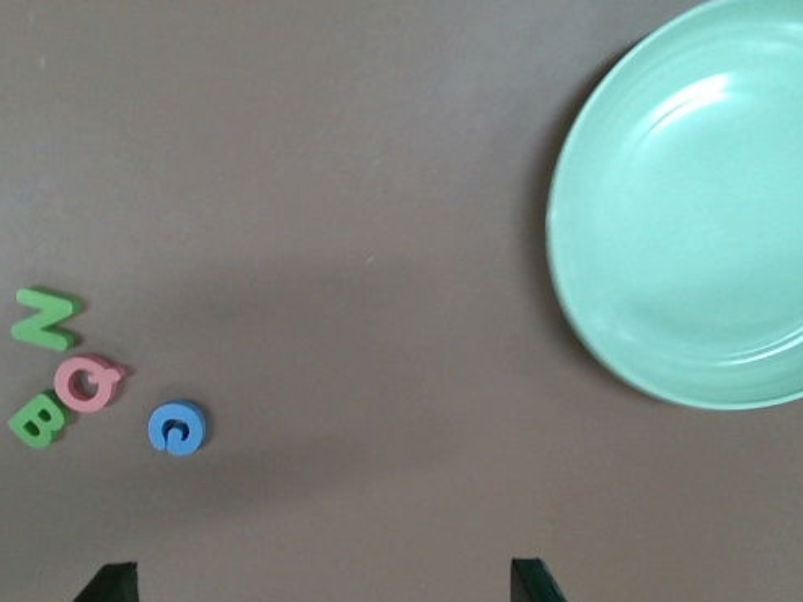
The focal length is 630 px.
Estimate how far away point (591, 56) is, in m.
0.308
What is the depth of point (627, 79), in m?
0.294
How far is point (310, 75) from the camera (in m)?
0.314
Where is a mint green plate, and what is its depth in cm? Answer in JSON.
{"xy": [715, 212], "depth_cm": 32.0}
